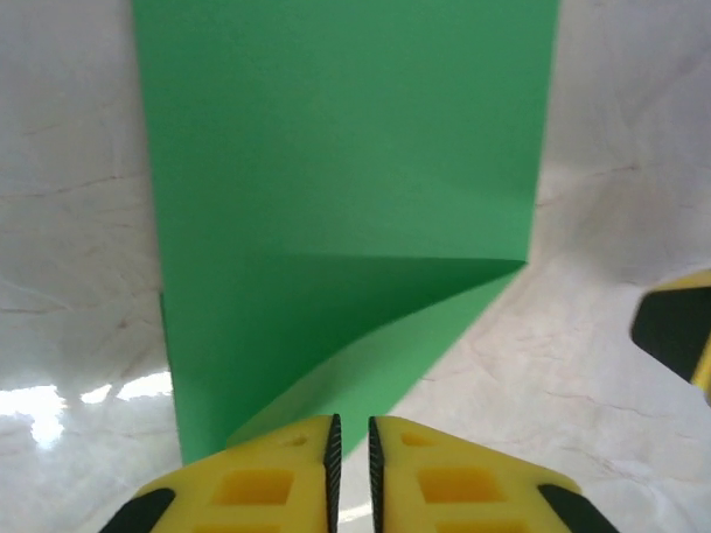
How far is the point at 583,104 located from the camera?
0.480 ft

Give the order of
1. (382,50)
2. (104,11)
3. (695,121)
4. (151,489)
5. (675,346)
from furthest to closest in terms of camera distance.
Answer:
(695,121)
(675,346)
(382,50)
(104,11)
(151,489)

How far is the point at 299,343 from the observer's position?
11.7 centimetres

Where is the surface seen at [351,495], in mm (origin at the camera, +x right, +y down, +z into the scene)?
(-1, 74, 148)

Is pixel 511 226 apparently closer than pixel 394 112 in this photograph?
No

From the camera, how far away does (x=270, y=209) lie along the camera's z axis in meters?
0.105

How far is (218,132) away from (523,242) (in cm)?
10.1

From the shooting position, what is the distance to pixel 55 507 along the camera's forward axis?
0.107 metres

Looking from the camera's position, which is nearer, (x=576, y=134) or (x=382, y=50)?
(x=382, y=50)

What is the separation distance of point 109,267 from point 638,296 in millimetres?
193

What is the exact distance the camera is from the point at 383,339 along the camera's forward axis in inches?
4.98

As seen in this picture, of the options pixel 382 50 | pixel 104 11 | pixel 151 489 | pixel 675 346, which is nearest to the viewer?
pixel 151 489

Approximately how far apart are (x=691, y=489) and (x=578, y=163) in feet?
0.762

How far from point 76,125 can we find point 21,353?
0.049 meters

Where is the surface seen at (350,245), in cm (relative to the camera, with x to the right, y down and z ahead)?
(-0.1, -0.5, 11.6)

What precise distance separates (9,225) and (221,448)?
0.070 meters

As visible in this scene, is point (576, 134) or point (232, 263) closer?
point (232, 263)

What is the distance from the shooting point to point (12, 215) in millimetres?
88

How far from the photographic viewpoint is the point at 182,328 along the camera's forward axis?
0.351ft

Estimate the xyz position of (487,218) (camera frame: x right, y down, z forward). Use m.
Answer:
(0.039, -0.014, 0.137)

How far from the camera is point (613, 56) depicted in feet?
0.480

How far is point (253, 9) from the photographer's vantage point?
3.70 inches

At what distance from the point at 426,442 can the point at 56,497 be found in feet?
0.300
